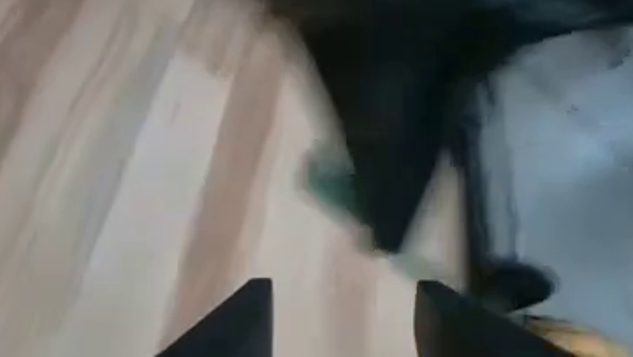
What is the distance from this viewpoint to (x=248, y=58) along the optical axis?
40.9 centimetres

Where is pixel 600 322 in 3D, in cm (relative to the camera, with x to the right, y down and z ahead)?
(116.5, 59.5, 238.0)

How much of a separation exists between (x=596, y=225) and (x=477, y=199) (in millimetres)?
2595

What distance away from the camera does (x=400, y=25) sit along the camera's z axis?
0.154 meters

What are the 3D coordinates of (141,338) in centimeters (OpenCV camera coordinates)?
(-8.2, 7.5, 26.1)

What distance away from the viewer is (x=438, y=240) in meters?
0.451

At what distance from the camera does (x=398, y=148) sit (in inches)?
6.35

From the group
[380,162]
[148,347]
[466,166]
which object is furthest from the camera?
[466,166]

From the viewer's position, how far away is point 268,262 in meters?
0.332

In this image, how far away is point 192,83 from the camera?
36.2cm

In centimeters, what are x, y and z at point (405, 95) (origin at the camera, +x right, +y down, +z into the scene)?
(2.4, -2.2, 15.8)

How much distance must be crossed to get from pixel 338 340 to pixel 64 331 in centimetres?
15.9

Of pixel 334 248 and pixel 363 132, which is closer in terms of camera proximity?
pixel 363 132

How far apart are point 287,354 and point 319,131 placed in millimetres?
172

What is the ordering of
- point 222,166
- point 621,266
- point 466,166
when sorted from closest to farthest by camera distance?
point 222,166
point 466,166
point 621,266

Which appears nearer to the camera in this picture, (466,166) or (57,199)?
(57,199)

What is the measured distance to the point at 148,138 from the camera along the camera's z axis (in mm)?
319

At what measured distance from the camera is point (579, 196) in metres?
2.823

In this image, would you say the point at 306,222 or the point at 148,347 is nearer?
the point at 148,347

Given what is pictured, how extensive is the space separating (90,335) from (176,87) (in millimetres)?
164

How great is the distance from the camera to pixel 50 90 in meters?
0.293

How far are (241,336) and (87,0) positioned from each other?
316 mm

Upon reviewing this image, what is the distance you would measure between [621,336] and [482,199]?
2.346m
